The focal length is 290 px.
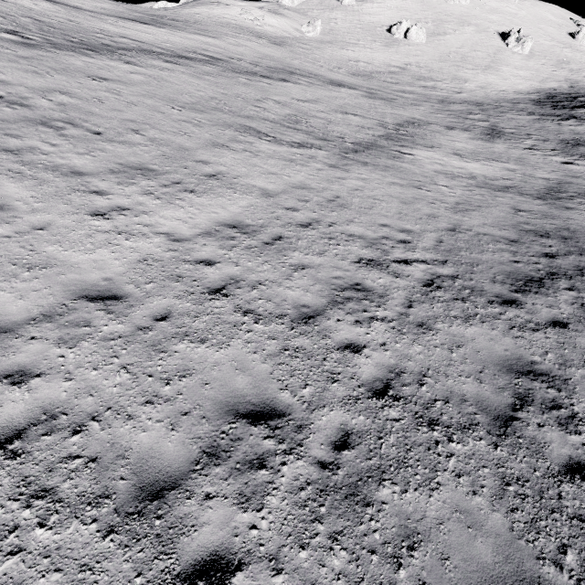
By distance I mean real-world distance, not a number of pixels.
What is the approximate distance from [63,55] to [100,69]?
257cm

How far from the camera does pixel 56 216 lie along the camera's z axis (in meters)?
7.44

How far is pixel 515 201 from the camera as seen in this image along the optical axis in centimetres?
1409

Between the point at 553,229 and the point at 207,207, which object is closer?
the point at 207,207

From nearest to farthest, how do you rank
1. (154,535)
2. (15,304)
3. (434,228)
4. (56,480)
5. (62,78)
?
1. (154,535)
2. (56,480)
3. (15,304)
4. (434,228)
5. (62,78)

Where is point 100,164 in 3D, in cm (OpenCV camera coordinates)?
(-627, -418, 953)

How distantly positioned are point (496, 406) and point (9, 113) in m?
17.0

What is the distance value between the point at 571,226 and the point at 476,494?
45.1ft

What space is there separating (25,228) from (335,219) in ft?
27.9

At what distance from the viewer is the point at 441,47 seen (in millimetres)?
58719

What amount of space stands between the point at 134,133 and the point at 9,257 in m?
7.63

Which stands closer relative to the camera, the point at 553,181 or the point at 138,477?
the point at 138,477

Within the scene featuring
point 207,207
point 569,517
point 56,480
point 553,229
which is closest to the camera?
point 56,480

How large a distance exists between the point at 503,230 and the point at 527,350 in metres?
6.71

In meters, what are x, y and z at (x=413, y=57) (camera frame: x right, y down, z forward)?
(22.55, -43.83, 54.47)

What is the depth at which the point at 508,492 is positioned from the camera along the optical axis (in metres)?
4.44

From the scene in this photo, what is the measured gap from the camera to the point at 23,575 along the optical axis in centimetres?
314

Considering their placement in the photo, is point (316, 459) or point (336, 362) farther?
point (336, 362)

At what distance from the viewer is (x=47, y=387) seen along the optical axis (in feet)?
15.1

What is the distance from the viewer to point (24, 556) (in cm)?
324

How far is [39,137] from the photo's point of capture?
977 centimetres

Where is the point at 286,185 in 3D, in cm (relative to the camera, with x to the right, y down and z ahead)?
(-23, -422, 1150)

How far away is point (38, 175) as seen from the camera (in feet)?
27.5
